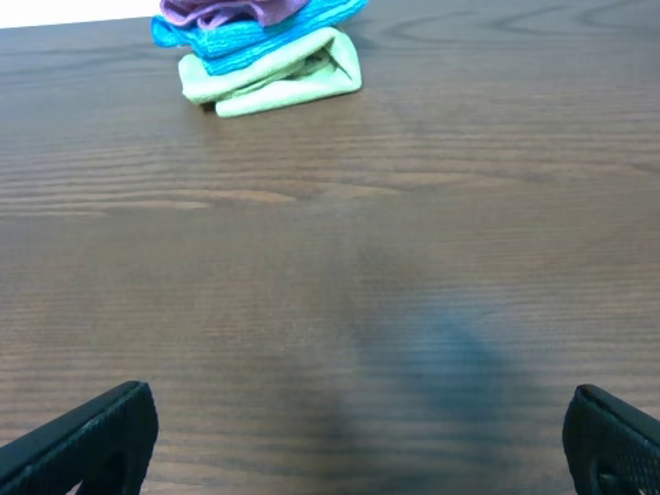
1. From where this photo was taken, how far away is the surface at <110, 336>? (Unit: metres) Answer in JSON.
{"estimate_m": 0.261}
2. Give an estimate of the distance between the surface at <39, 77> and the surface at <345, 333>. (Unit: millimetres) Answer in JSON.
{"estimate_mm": 456}
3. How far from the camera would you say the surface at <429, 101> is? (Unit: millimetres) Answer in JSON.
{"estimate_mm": 382}
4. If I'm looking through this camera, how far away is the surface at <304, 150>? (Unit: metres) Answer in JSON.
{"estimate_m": 0.355}
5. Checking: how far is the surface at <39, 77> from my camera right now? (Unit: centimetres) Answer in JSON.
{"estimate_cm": 48.5}
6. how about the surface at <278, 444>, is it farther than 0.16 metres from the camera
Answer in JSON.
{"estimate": true}
